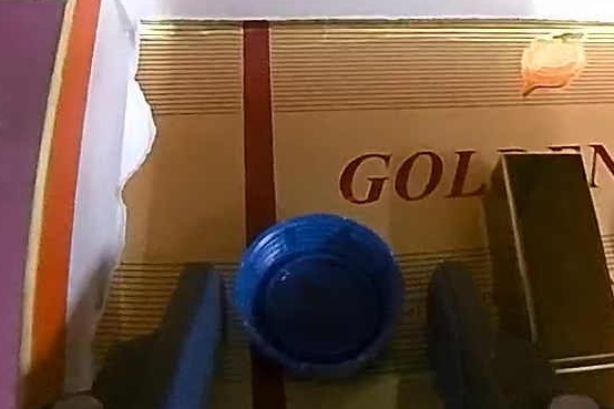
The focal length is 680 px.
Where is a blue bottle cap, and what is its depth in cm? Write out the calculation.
Pixel: (317, 283)
Opposite edges: (240, 266), (393, 324)
Size in the image = sqrt((393 - 240)**2 + (324 - 266)**2) = 164 px
Real size ~ 3.0 cm
Depth = focal length * real size / size in the image = 680 * 3.0 / 164 = 12.4 cm
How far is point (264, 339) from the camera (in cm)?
11.6
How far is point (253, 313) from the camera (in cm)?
11.9
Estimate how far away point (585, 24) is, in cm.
17.2
